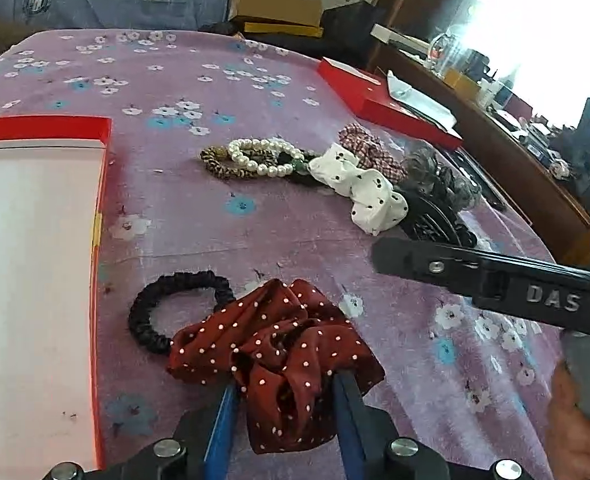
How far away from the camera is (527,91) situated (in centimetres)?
84.7

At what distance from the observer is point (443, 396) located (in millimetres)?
198

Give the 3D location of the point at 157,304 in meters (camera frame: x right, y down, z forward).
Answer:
(-0.074, 0.033, 0.176)

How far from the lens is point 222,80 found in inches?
17.99

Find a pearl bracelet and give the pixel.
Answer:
(264, 157)

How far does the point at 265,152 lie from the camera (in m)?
0.315

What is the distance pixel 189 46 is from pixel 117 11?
1.077 m

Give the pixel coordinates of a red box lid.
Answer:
[381,100]

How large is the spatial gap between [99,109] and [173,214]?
0.181 meters

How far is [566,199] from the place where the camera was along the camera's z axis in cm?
55.1

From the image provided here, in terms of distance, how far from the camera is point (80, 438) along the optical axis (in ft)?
0.358

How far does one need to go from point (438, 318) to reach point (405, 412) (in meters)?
0.094

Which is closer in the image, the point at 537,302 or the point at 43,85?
the point at 537,302

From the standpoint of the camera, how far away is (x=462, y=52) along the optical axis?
2.902 feet

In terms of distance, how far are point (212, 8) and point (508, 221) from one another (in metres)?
1.472

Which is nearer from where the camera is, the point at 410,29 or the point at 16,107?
the point at 16,107

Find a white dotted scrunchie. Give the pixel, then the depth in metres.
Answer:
(361, 192), 0.285 metres

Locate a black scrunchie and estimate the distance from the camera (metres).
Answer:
(170, 311), 0.176 metres

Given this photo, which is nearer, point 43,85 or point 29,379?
point 29,379

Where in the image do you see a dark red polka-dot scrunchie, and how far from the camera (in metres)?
[284,354], 0.112 metres

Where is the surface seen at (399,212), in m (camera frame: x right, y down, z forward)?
(0.092, -0.026, 0.299)

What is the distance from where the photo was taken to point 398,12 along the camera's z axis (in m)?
1.229
